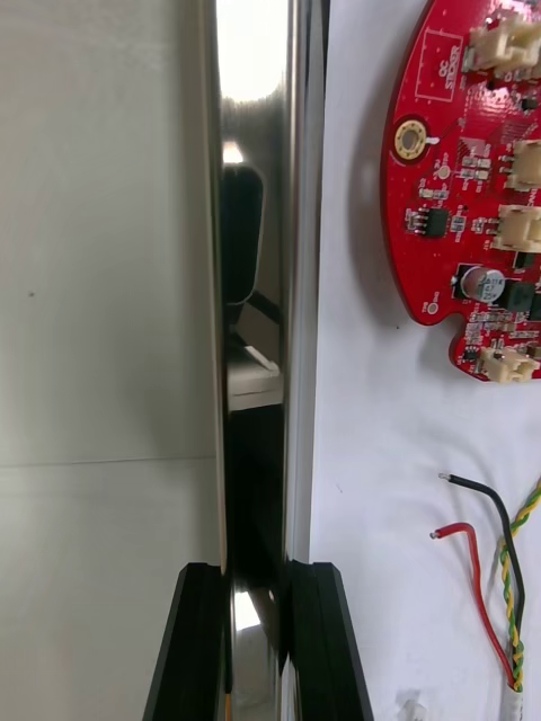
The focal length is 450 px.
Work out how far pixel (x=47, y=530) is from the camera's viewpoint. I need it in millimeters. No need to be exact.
The z-distance from the camera to pixel (x=47, y=530) is 121 millimetres.

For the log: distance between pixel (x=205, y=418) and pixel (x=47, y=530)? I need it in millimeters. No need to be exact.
A string stretched from pixel (x=205, y=418) to pixel (x=47, y=530) would measure 54 millimetres.

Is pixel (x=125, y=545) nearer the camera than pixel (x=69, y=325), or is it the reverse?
Comparing how far pixel (x=125, y=545) and pixel (x=69, y=325) are from the camera, the nearer is pixel (x=69, y=325).

